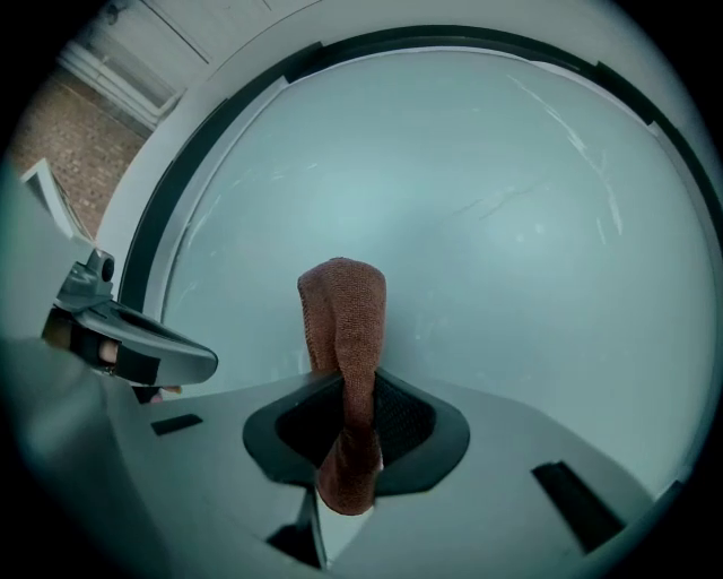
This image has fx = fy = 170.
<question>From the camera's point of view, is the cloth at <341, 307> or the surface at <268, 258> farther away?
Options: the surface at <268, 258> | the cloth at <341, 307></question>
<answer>the surface at <268, 258></answer>
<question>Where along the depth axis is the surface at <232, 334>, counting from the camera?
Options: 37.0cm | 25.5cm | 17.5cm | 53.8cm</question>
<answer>17.5cm</answer>
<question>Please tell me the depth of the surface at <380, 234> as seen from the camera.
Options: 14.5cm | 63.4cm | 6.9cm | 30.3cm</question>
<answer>14.5cm</answer>
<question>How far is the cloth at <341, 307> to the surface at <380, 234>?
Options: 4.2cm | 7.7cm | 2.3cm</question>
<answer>7.7cm</answer>
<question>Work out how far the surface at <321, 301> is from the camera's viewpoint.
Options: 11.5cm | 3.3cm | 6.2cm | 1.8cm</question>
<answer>11.5cm</answer>
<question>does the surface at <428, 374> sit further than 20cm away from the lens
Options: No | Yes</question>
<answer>No</answer>
